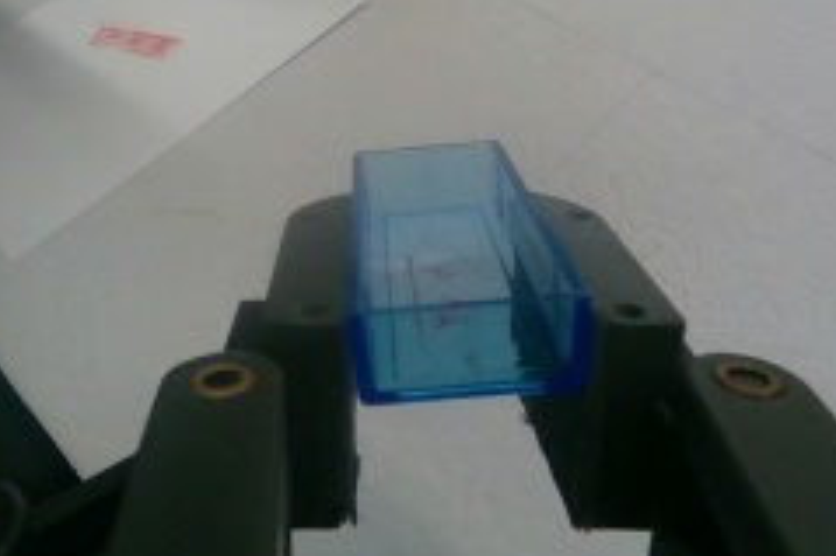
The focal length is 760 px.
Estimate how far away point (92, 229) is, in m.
0.233
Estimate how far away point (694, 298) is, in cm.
19.3
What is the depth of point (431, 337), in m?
0.079
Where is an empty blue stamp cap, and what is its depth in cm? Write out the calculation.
Position in the image: (466, 271)
Edges: (351, 277), (574, 263)
Span in pixels = sqrt((574 - 351)^2 + (277 - 263)^2) = 223 px
True span ≈ 2.4 cm
Depth = focal length * true span / span in pixels = 760 * 2.4 / 223 = 8.2 cm
